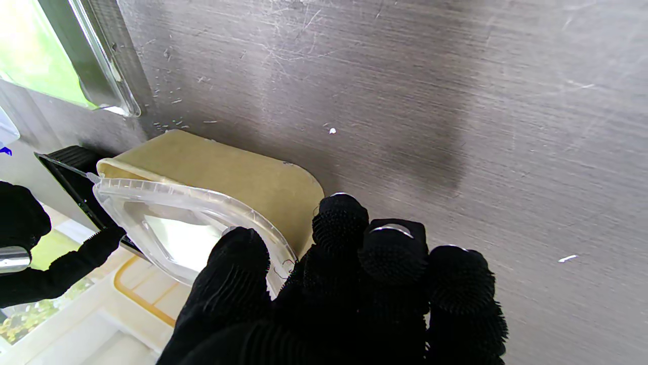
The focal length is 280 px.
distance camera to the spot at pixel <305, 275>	4 in
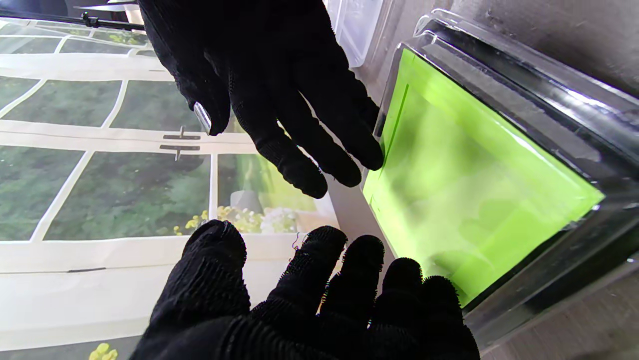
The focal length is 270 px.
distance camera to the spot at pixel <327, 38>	7 in
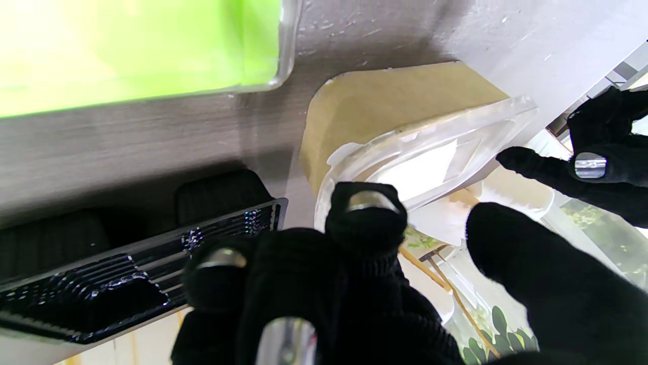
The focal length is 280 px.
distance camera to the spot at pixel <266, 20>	4 in
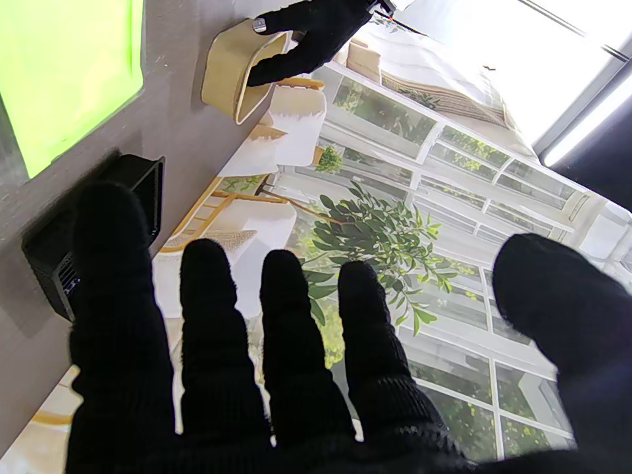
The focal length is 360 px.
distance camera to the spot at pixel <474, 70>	87 in
